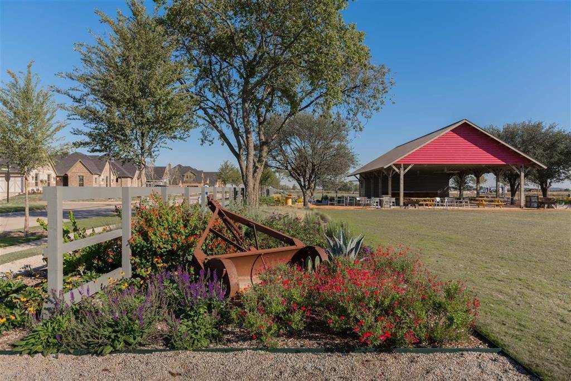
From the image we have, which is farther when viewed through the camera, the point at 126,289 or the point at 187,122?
the point at 187,122

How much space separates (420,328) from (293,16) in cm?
1502

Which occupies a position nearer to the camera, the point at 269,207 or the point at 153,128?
the point at 153,128

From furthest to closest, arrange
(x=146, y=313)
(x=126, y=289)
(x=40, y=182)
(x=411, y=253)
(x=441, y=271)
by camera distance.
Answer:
(x=40, y=182)
(x=411, y=253)
(x=441, y=271)
(x=126, y=289)
(x=146, y=313)

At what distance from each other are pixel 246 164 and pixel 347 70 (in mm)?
7532

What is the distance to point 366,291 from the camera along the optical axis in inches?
141

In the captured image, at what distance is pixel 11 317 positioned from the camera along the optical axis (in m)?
3.72

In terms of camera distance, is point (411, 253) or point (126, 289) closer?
point (126, 289)

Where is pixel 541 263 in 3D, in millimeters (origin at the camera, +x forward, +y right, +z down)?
(7535, 5816, 1668)

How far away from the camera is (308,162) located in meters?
37.3

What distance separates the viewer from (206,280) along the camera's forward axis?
407 cm

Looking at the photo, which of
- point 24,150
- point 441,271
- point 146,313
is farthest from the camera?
point 24,150

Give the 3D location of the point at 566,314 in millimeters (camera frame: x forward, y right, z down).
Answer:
(4496, 3811, 1676)

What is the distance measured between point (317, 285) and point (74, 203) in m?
39.7

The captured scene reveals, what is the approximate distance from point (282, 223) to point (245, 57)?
41.4 feet

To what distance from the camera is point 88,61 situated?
11828 mm

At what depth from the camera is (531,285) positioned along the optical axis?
19.1 feet

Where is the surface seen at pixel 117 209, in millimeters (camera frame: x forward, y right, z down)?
(6879, -3480, 400)

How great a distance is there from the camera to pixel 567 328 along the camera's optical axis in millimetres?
4027

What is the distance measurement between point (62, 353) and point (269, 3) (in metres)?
16.0

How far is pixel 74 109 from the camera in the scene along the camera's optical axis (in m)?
11.9

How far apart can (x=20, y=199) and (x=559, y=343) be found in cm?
4814

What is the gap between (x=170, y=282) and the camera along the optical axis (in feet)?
14.9
